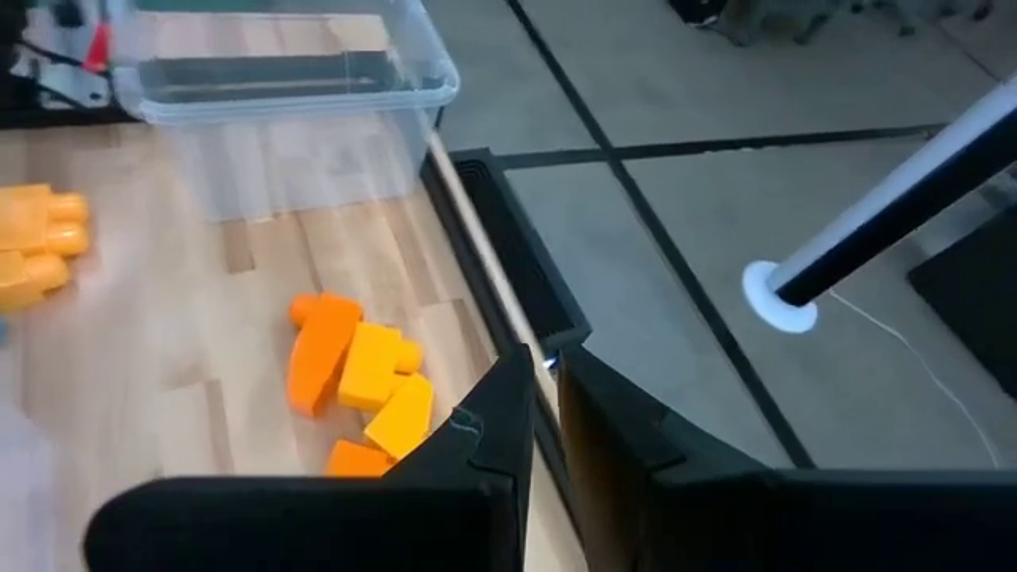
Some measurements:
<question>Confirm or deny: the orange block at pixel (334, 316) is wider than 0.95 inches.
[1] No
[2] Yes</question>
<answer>[2] Yes</answer>
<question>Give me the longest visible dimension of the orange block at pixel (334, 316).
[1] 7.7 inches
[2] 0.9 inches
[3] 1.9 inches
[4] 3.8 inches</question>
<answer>[4] 3.8 inches</answer>
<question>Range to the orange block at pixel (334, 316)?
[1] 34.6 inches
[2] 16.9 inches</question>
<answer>[2] 16.9 inches</answer>
